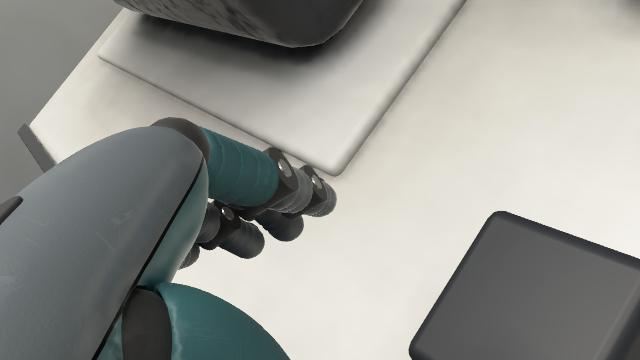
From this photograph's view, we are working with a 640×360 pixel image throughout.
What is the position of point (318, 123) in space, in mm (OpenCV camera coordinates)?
(-2, -61, 649)

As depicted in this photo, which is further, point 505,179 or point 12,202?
point 505,179

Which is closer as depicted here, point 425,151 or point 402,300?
point 402,300

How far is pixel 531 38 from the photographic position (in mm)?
541

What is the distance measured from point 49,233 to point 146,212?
0.70 inches

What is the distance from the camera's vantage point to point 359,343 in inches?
18.84

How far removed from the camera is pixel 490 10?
0.60m

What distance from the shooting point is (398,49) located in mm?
631

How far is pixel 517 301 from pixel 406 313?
0.20 meters

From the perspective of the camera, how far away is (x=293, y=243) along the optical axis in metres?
0.59

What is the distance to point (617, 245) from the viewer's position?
39.3cm

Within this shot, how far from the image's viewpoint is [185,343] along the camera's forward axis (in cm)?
9.5

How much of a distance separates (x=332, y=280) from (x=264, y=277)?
0.290 ft

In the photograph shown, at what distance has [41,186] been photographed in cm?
11.1

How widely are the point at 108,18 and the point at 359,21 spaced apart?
189.4 centimetres

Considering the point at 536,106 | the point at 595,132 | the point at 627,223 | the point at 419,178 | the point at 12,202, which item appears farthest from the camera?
the point at 419,178

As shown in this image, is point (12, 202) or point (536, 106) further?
point (536, 106)

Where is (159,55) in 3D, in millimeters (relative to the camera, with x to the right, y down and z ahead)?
(-282, -219, 1062)

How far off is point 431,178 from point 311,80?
0.24 meters

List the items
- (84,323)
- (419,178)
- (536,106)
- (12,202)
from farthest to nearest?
(419,178)
(536,106)
(12,202)
(84,323)

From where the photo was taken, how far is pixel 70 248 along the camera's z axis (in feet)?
0.30

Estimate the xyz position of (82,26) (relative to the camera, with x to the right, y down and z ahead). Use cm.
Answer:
(-90.2, -58.3, 229.3)
